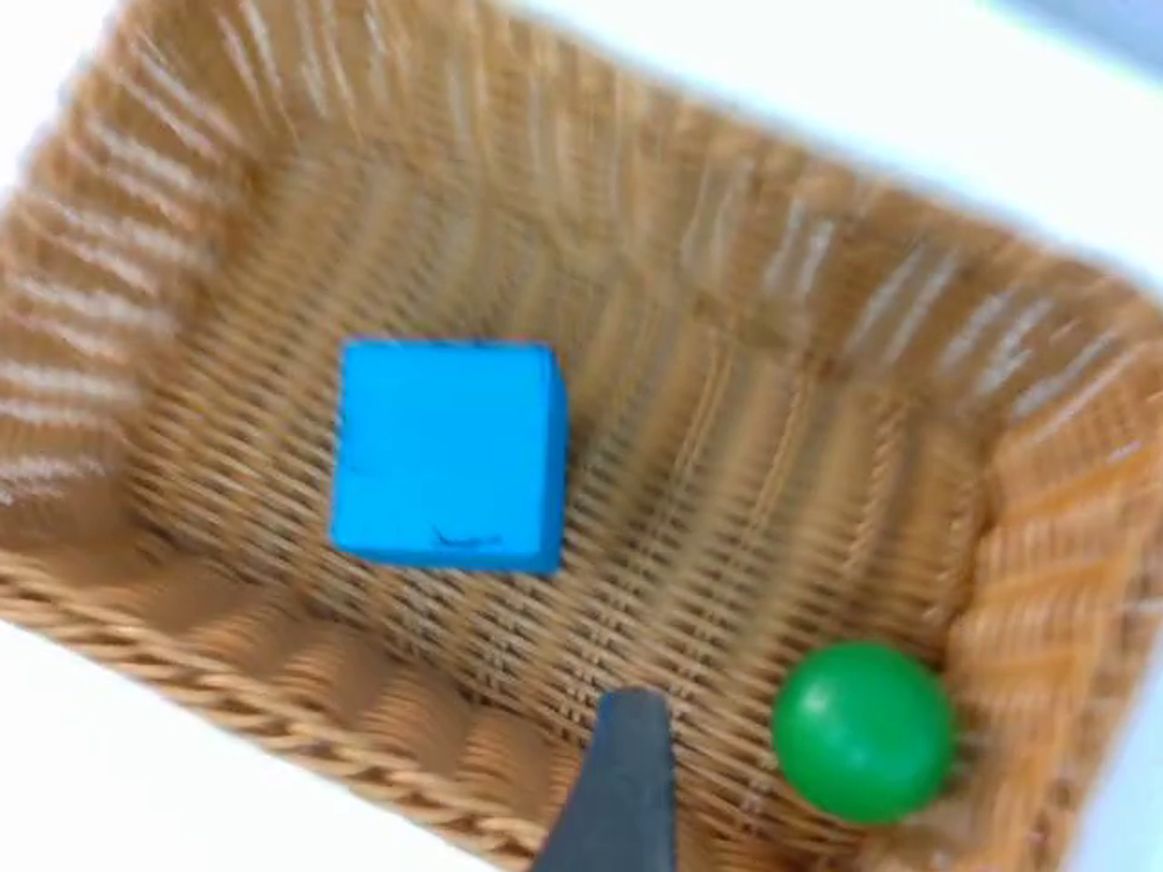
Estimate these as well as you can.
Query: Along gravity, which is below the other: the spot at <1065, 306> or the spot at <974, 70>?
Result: The spot at <974, 70>
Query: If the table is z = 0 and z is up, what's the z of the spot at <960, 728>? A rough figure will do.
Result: 3 cm
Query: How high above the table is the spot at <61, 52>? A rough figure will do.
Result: 0 cm
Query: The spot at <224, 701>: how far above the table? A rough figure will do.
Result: 6 cm
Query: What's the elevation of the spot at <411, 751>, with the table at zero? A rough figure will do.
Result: 6 cm
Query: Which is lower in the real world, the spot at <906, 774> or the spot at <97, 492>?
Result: The spot at <97, 492>
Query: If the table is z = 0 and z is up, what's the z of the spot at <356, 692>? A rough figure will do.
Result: 4 cm
